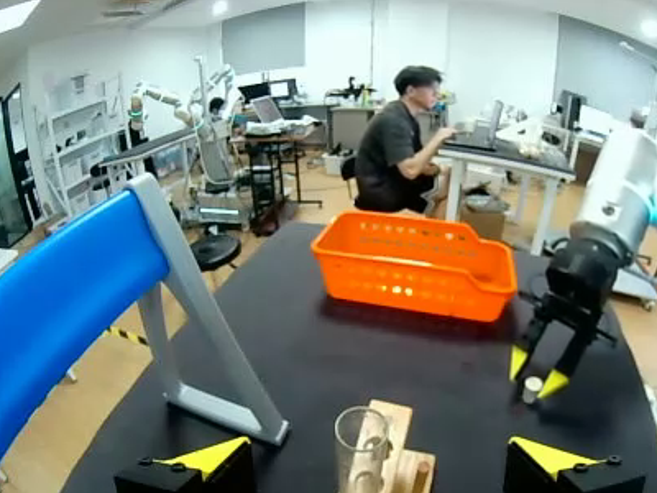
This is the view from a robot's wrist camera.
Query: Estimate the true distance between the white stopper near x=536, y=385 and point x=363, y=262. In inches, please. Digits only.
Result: 10.7
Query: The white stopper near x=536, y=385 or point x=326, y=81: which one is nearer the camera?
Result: white stopper near x=536, y=385
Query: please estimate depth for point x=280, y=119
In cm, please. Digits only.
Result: 259.7
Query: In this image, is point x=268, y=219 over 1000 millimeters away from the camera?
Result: Yep.
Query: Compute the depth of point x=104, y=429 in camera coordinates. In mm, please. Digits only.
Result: 329
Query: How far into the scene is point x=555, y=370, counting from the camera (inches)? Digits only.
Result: 12.0
